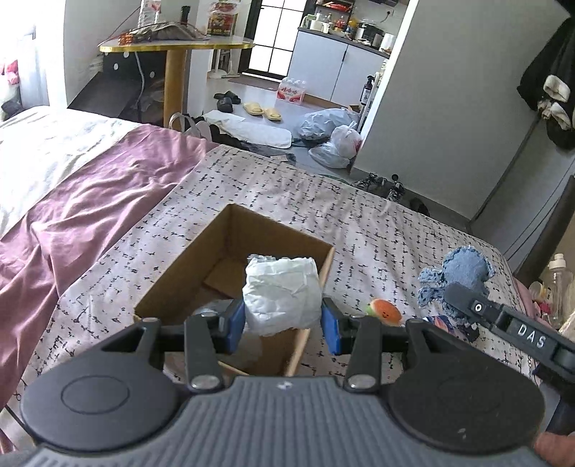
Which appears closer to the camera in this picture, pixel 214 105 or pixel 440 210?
pixel 440 210

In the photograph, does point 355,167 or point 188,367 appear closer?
point 188,367

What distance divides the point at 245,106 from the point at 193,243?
195.5cm

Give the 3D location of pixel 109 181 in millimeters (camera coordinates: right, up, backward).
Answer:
(-361, 119, -457)

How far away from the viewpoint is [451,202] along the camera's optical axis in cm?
144.1

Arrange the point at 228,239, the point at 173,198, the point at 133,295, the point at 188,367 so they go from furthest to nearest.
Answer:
the point at 173,198 → the point at 228,239 → the point at 133,295 → the point at 188,367

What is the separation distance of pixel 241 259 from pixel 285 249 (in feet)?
0.240

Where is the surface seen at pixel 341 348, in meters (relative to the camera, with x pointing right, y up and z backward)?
(0.022, -0.042, -0.097)

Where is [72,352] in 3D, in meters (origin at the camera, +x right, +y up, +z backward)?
(-0.253, -0.135, -0.222)

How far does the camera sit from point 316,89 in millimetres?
2267

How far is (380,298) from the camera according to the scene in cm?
40.3

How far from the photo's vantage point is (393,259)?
0.473 metres

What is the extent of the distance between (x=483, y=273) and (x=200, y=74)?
182.2 cm

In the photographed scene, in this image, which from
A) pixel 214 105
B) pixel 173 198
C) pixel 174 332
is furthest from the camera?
pixel 214 105

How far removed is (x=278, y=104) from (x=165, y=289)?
2261 millimetres

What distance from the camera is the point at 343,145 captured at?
1442 millimetres

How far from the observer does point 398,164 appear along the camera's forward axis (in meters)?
1.406

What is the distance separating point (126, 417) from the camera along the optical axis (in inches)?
1.59

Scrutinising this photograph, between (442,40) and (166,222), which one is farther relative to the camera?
(442,40)

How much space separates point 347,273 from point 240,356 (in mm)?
252

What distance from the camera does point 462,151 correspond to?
1.213 m

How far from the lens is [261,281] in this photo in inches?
5.23

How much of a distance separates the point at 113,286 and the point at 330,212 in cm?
41.2
